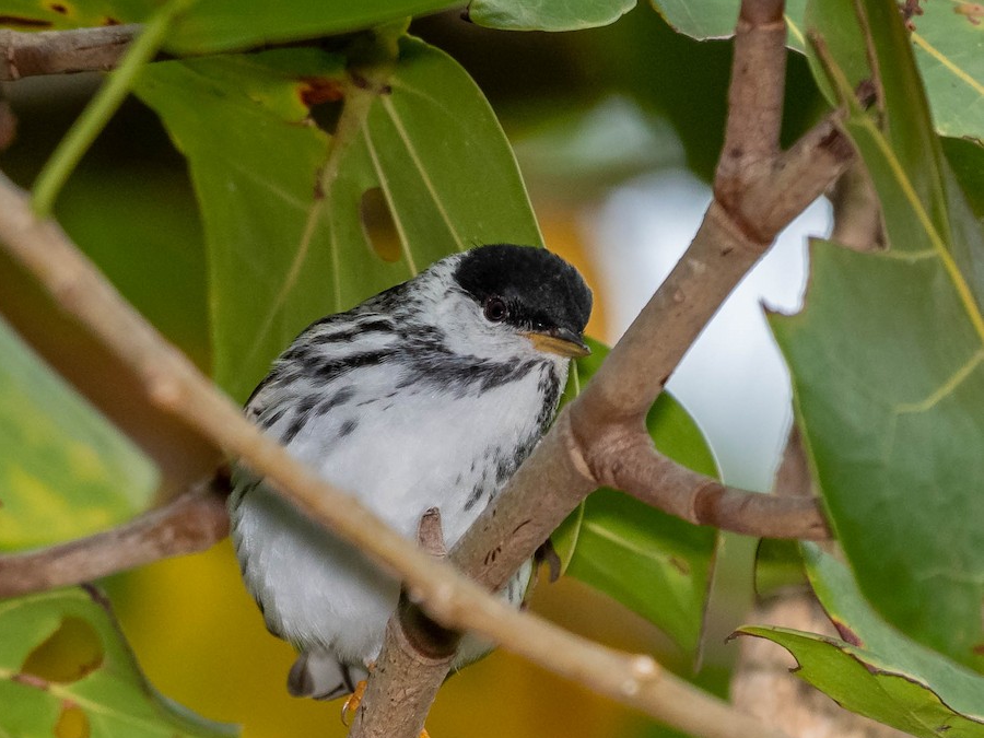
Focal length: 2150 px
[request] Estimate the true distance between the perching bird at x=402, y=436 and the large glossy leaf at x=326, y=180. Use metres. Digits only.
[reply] 0.046
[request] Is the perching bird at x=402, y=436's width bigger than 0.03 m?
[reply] yep
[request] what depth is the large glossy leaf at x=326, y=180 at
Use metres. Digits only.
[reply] 0.360
